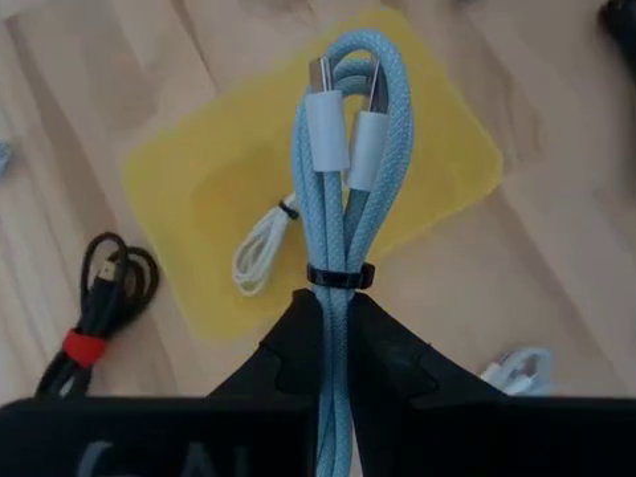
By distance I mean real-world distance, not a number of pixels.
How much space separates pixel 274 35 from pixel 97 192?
18.4 centimetres

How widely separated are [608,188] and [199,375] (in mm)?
302

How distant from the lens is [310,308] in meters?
0.09

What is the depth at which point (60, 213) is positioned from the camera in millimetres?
324

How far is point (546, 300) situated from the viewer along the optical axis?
0.28 metres

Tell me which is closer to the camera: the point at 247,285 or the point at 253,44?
the point at 247,285

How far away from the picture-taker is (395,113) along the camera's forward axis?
97mm

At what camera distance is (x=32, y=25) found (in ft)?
1.17

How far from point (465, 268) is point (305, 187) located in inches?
8.36

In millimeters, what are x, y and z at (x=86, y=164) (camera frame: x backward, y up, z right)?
(-329, 58, -182)

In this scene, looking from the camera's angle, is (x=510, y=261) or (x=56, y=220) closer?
(x=510, y=261)

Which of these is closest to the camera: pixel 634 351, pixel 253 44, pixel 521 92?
pixel 634 351

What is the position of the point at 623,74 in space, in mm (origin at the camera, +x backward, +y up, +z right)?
(-300, 111, 207)

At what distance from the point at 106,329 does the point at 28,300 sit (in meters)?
0.08

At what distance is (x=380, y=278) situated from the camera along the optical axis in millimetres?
293

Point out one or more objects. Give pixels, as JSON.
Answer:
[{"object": "white cable", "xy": [265, 252]}, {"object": "light blue cable", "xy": [333, 179]}]

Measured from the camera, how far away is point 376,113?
0.10 meters

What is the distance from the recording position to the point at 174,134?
32.5 centimetres
